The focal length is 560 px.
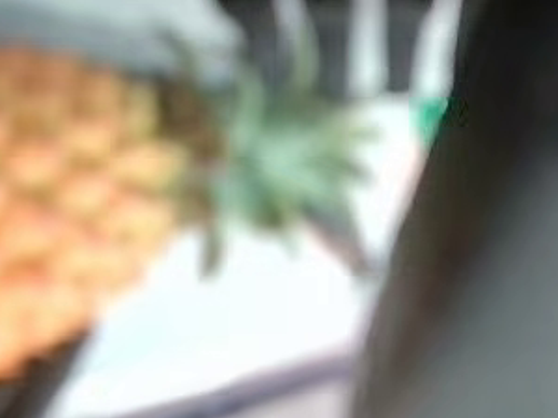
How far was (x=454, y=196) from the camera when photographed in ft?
0.221

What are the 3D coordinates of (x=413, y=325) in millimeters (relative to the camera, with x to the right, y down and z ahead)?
(19, 17, 81)

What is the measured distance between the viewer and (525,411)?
0.083 metres

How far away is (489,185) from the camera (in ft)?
0.200

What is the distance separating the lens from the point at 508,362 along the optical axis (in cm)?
7.6

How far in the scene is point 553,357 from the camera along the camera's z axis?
0.073 metres

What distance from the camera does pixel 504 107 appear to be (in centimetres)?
5.6

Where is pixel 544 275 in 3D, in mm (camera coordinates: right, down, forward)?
(31, 8, 63)

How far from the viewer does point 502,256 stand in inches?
2.54

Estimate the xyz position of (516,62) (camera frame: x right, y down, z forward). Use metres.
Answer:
(0.024, -0.015, 0.054)

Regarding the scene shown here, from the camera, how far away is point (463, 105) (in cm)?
6.1

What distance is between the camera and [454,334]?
78 mm
